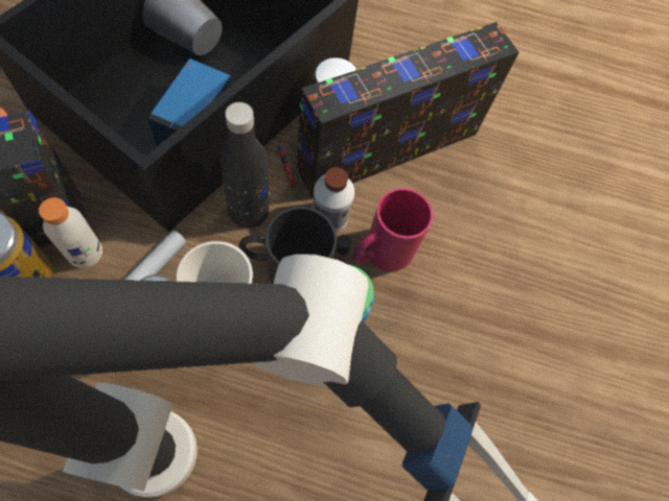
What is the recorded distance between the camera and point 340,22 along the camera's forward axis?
0.85 m

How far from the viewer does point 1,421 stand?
0.37 meters

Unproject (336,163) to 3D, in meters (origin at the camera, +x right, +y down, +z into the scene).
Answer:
(0.002, -0.120, 0.819)

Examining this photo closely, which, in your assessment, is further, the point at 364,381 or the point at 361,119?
the point at 361,119

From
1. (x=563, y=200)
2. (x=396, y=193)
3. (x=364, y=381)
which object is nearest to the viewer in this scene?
(x=364, y=381)

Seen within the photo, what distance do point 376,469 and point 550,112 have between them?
2.098 feet

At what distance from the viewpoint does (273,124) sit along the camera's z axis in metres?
0.89

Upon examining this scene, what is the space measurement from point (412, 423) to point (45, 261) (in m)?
0.55

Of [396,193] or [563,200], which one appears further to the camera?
[563,200]

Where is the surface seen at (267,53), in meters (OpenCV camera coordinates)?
(-0.111, -0.326, 0.984)

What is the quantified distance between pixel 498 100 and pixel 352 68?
0.29 meters

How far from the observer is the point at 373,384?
456 mm

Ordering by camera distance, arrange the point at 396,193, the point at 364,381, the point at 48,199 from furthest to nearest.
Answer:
the point at 396,193, the point at 48,199, the point at 364,381

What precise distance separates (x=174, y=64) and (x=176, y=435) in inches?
22.98

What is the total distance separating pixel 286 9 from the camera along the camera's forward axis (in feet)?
3.14

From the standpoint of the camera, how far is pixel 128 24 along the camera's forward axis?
93.3 cm

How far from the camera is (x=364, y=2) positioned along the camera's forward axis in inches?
41.45

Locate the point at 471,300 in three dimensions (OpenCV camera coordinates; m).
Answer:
(0.195, 0.070, 0.843)

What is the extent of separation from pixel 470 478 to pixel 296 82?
587mm

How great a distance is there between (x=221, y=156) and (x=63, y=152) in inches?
11.86

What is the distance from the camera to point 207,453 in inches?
28.79

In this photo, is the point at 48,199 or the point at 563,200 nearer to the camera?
the point at 48,199

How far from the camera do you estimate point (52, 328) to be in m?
0.32
